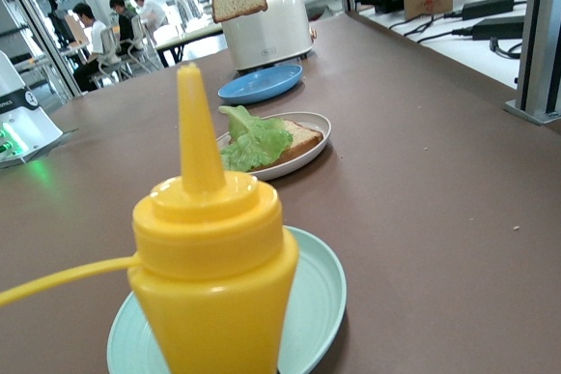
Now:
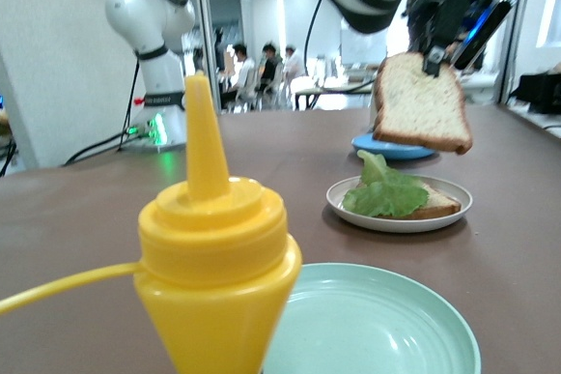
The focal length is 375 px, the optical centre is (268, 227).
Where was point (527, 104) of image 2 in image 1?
[372, 7]
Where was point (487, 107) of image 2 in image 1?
[340, 17]
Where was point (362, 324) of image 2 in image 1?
hidden
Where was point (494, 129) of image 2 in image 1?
[348, 40]
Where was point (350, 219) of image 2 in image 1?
hidden
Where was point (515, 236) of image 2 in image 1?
[372, 148]
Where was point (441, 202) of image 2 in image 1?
[305, 136]
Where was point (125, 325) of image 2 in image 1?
[34, 366]
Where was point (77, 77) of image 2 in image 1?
out of view
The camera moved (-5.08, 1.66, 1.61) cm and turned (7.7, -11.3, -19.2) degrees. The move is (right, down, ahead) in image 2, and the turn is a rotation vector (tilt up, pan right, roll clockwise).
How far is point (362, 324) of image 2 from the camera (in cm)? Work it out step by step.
In image 1: hidden, so can't triangulate
Depth: about 31.2 cm
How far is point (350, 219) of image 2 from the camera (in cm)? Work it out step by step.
In image 1: hidden, so can't triangulate
Depth: about 49.5 cm
